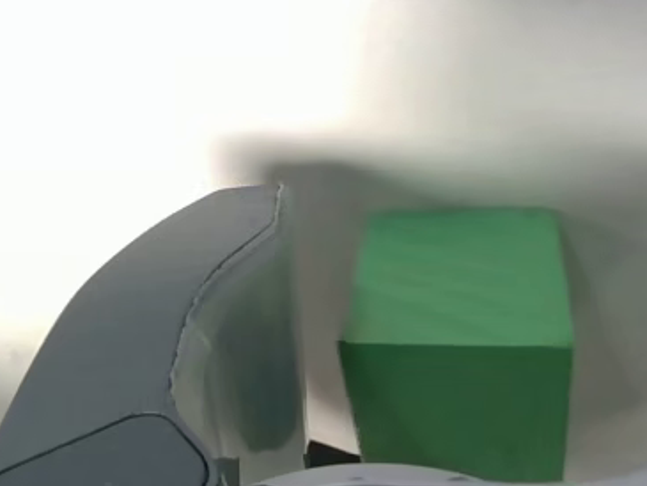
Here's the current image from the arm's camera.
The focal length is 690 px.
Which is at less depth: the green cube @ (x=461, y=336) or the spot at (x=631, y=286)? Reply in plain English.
The green cube @ (x=461, y=336) is in front.
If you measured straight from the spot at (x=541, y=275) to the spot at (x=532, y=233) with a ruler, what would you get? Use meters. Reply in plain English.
I'd say 0.013 metres.
